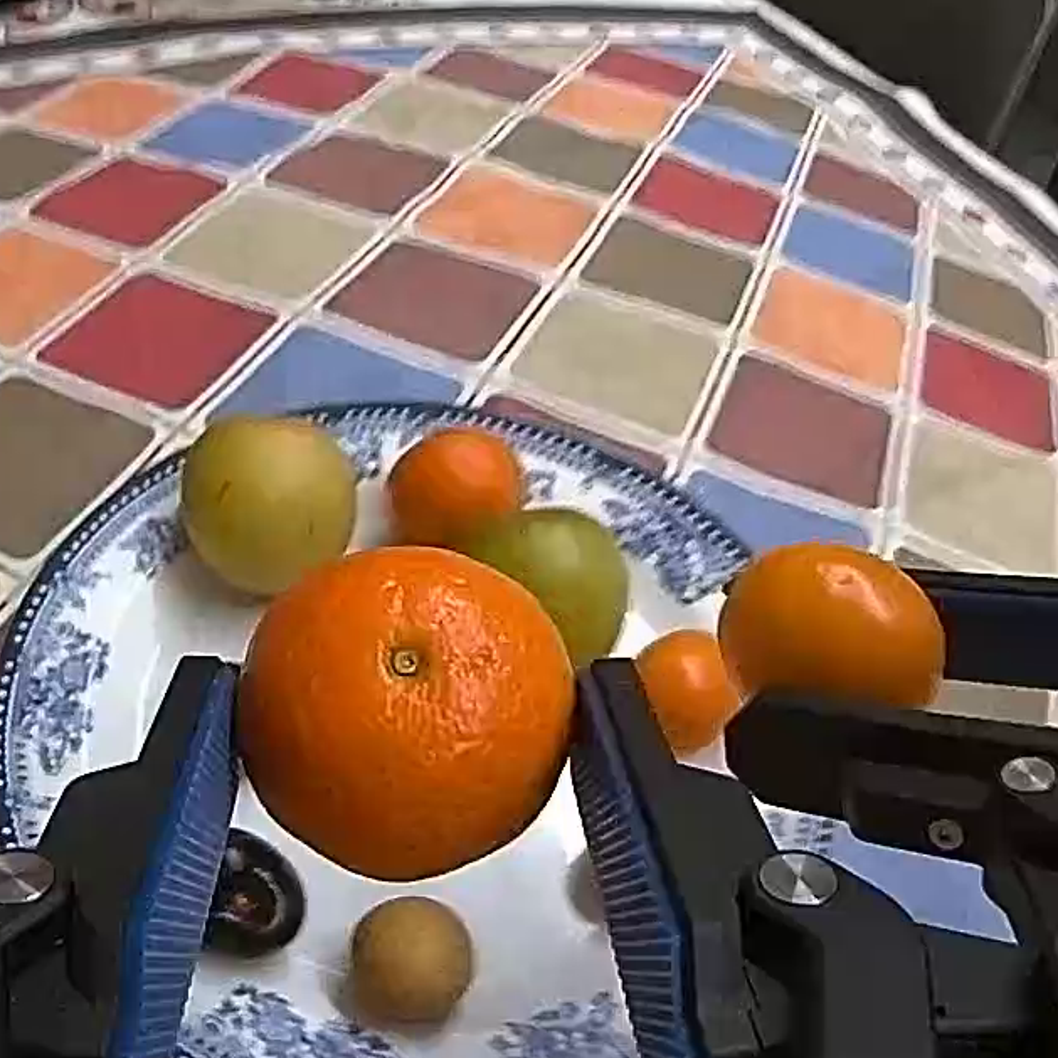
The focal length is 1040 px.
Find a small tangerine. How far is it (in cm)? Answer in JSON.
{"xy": [456, 485], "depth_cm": 27.5}
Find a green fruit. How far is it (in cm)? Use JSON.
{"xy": [560, 571], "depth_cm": 24.4}
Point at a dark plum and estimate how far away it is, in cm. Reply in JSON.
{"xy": [259, 899], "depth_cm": 19.6}
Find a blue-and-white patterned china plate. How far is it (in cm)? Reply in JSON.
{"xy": [64, 712], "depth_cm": 24.0}
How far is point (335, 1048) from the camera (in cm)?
18.5
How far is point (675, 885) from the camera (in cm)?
7.8
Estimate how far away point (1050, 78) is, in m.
1.346
